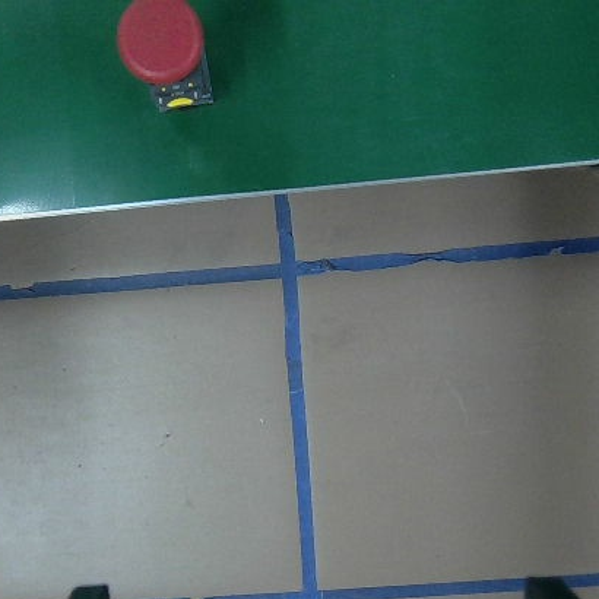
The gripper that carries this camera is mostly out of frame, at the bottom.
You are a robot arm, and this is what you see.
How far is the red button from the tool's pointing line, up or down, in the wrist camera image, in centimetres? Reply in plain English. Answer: Offset is 18.0 cm up.
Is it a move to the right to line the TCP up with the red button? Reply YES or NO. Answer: NO
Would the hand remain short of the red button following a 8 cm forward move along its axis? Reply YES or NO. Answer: YES
